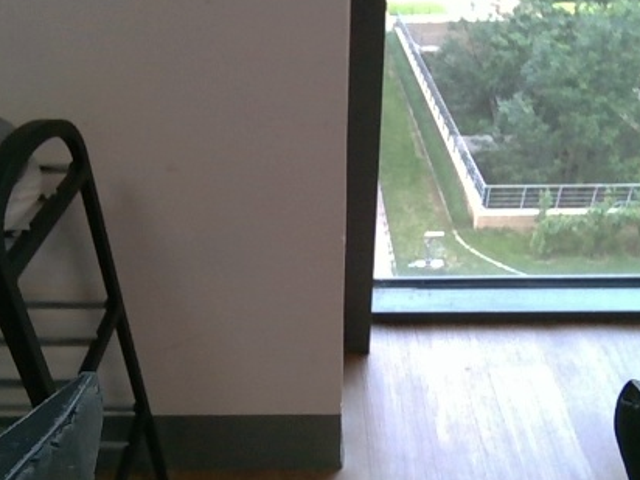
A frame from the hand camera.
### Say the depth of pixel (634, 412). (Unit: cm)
The depth of pixel (634, 412) is 9.5 centimeters.

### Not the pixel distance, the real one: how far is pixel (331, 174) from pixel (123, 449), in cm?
Measured in 3D, the distance from pixel (331, 174) to pixel (123, 449) is 44.6 centimeters.

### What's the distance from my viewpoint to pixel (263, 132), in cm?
Pixel (263, 132) sits 56.9 centimeters from the camera.

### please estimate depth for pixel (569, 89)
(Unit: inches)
Measured from the camera, pixel (569, 89) is 37.5 inches away.

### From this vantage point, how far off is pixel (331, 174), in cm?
The range from the camera to pixel (331, 174) is 59.7 centimeters.

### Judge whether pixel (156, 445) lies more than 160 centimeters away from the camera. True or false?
False

